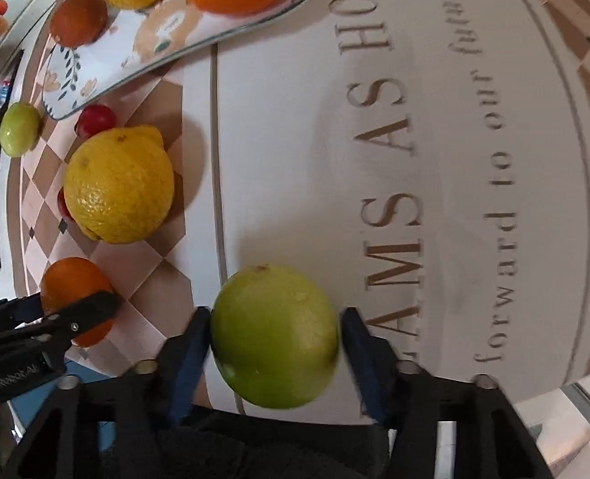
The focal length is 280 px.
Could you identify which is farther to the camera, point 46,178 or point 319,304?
point 46,178

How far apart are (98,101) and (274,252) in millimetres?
187

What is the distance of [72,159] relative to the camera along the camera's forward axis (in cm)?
9.8

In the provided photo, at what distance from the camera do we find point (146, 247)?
159mm

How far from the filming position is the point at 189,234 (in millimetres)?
150

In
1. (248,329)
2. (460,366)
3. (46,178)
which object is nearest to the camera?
(248,329)

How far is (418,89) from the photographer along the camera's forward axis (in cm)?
11.6

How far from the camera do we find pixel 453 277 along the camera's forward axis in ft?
0.394

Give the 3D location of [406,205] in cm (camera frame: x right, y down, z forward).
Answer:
(5.3, -1.6, 12.3)

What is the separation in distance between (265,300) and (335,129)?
3.41 inches

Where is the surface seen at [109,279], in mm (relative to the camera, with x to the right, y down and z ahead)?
(-136, 30, 171)

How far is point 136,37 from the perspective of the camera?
0.470 ft

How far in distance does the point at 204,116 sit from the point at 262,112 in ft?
0.117

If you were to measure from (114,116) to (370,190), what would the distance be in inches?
6.85

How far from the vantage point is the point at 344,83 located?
12.4cm

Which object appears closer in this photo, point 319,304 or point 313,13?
point 319,304

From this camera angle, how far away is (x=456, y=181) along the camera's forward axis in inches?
4.58
